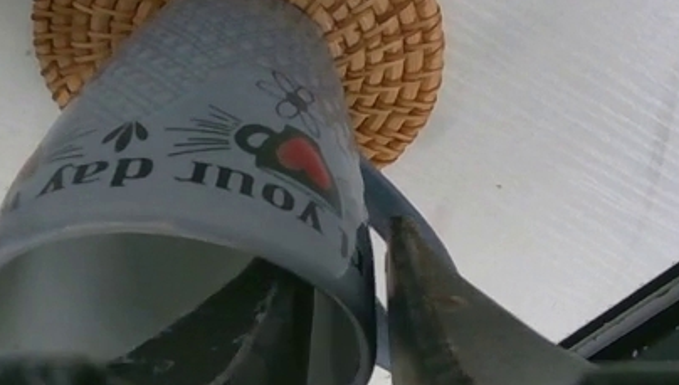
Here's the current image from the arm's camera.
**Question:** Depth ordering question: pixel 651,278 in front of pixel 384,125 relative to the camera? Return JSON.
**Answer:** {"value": false}

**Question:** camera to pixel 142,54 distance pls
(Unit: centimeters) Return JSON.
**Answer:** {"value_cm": 14.6}

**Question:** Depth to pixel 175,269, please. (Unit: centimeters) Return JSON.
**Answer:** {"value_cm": 16.8}

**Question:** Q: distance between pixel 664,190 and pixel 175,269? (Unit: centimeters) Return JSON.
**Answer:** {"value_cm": 15.7}

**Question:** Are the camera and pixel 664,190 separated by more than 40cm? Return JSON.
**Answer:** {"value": false}

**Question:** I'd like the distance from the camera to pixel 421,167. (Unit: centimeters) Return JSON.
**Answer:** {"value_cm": 22.8}

